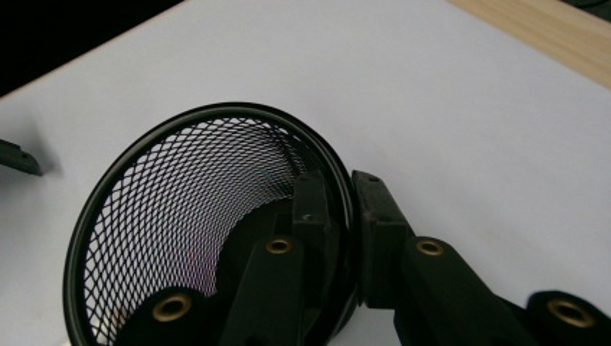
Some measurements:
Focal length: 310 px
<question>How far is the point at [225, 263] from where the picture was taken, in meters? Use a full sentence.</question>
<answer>Relative to the camera, the point at [225, 263] sits at a depth of 0.181 meters.</answer>
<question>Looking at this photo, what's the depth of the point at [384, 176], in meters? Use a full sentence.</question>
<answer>The camera is separated from the point at [384, 176] by 0.204 meters.</answer>
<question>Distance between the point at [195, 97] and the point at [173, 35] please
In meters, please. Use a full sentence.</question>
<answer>As the crow flies, the point at [195, 97] to the point at [173, 35] is 0.090 meters.</answer>
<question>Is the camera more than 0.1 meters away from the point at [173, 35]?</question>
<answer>Yes</answer>
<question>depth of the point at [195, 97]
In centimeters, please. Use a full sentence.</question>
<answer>The point at [195, 97] appears at a camera distance of 25.6 centimeters.</answer>
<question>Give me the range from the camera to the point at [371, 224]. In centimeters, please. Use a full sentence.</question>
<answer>In camera coordinates, the point at [371, 224] has a depth of 7.4 centimeters.</answer>
